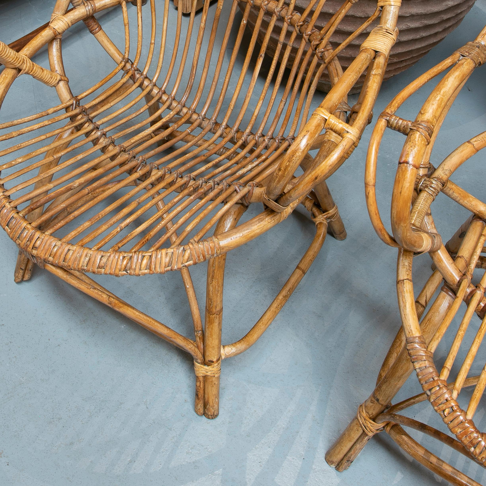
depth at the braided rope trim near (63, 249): 1.493 m.
